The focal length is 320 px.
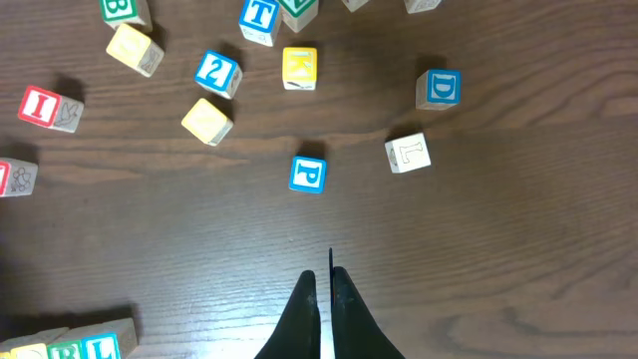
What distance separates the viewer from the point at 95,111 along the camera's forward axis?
311mm

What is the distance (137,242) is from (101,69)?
172mm

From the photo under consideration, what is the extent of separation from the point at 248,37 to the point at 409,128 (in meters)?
0.181

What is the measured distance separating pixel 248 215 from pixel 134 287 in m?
0.132

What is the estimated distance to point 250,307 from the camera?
1.045 feet

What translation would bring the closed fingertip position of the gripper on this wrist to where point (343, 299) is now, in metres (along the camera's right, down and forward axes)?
(0.007, -0.007, -0.021)

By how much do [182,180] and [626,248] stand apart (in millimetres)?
462

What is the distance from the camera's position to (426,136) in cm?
32.6

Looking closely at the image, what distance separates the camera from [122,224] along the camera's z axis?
313mm

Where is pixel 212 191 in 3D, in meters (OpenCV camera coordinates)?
(-0.101, 0.014, 0.317)

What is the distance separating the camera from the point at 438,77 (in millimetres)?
295

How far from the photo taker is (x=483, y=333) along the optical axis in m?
0.329

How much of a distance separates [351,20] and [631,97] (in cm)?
30.5

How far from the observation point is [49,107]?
28.0cm

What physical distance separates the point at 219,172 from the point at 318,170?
3.94 inches

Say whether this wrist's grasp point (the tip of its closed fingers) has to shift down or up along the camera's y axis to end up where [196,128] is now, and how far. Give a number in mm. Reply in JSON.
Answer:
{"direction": "up", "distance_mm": 79}

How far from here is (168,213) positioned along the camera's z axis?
0.315m

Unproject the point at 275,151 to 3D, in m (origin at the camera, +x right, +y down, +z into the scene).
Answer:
(-0.039, -0.027, 0.319)

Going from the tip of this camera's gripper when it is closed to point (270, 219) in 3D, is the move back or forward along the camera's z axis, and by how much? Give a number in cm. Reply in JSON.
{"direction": "forward", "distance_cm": 22.5}

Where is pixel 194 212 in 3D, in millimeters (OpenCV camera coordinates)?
(-118, 34, 316)

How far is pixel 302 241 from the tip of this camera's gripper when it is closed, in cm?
22.8

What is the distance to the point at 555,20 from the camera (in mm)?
333

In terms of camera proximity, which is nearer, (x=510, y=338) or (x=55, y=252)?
(x=55, y=252)
